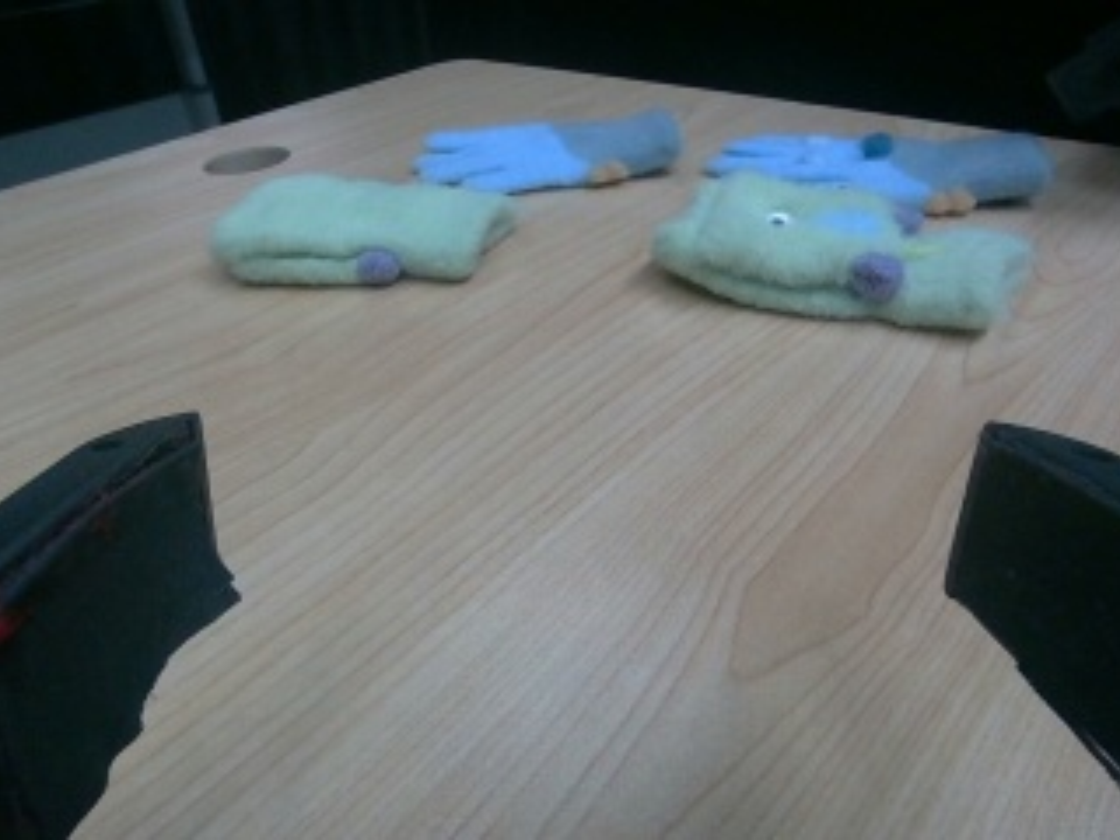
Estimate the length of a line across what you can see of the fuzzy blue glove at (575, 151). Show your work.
Actual size ≈ 13.1 cm
Edge pixels: (417, 168), (682, 141)
Apparent size = √((682 - 417)² + (168 - 141)²) = 266 px
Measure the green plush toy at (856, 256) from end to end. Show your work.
Actual size ≈ 11.8 cm
Edge pixels: (661, 225), (1020, 283)
Apparent size = √((1020 - 661)² + (283 - 225)²) = 364 px
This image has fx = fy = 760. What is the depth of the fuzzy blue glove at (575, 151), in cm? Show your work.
Depth = focal length · actual size / apparent size = 760 · 13.1 / 266 = 37.4 cm
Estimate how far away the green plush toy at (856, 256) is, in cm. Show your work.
Depth = focal length · actual size / apparent size = 760 · 11.8 / 364 = 24.6 cm
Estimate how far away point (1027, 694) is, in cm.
14.0
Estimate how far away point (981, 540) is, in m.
0.09
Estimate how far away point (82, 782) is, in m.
0.07
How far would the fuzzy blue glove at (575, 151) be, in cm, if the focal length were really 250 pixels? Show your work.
Depth = focal length · actual size / apparent size = 250 · 13.1 / 266 = 12.3 cm
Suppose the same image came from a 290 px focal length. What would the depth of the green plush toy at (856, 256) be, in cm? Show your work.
Depth = focal length · actual size / apparent size = 290 · 11.8 / 364 = 9.4 cm
